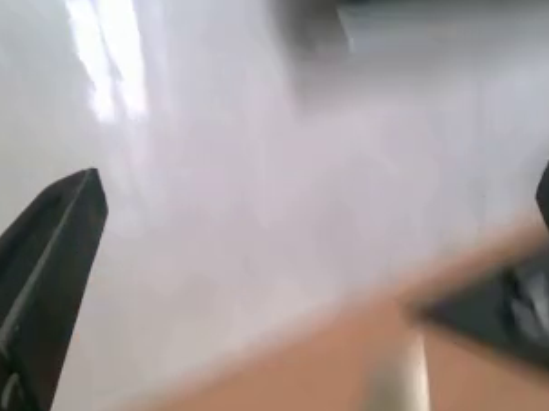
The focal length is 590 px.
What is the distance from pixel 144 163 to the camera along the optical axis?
2.111 ft

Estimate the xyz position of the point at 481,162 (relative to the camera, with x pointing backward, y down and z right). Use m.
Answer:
(-1.014, -0.074, 0.350)

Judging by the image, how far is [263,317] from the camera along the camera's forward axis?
785mm

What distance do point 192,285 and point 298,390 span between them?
174 mm

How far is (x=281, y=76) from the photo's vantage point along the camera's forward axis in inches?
28.56

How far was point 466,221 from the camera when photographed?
40.16 inches

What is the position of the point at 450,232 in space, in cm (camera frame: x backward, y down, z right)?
(-99.7, 4.6, 29.3)

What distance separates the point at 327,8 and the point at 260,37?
10.6 cm

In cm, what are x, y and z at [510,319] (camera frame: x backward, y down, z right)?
(-78.1, 15.1, 31.0)

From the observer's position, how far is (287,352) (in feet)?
2.560

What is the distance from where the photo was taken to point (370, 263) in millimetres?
889

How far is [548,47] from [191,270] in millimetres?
748

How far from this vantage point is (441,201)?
966 millimetres

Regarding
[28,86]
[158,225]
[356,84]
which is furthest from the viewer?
[356,84]

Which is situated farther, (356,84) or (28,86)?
(356,84)

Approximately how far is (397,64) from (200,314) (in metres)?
0.442

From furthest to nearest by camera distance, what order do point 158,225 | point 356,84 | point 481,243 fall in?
point 481,243 → point 356,84 → point 158,225

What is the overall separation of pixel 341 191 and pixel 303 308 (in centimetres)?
17.1

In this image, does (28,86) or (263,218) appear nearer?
(28,86)

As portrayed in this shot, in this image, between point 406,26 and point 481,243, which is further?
point 481,243

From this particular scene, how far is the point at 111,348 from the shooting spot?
26.09 inches

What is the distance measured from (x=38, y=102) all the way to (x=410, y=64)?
52.4 centimetres

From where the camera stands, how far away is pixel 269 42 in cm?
70.5
